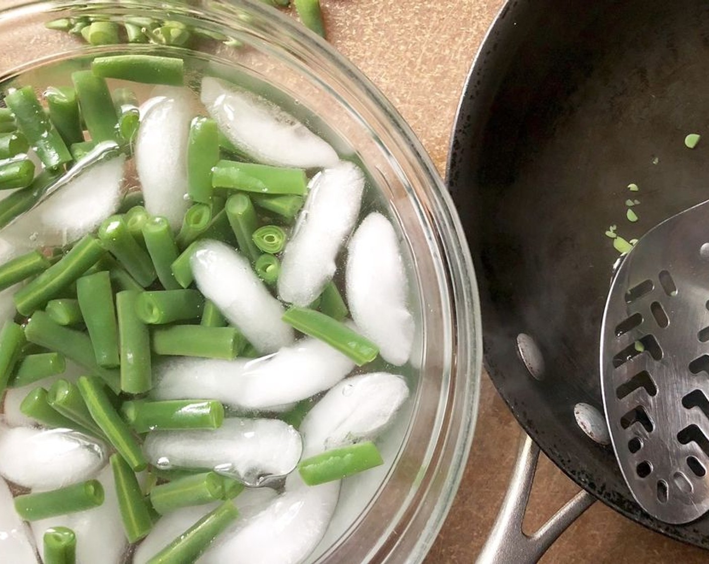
[request] What's the camera's distance to the ice cube near [255, 376]?
[reply] 13.7 in
[request] Figure out the length of the ice cube near [255, 376].
[reply] 2.6 in
[request] How far off is the cut green bean piece near [173, 415] from whoever took this picture?
[reply] 13.4 in
[request] Can you estimate how far the ice cube near [255, 376] is from the cut green bean piece near [173, 415]?
[reply] 1.2 in
